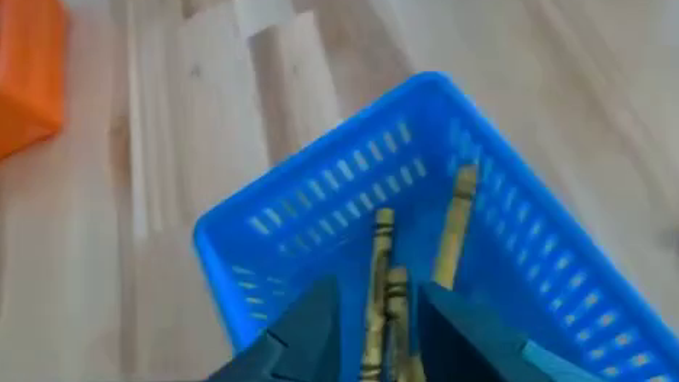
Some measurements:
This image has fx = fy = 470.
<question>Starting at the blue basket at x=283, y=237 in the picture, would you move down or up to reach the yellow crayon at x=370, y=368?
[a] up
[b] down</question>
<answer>[b]</answer>
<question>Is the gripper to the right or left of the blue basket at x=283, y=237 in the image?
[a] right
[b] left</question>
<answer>[a]</answer>
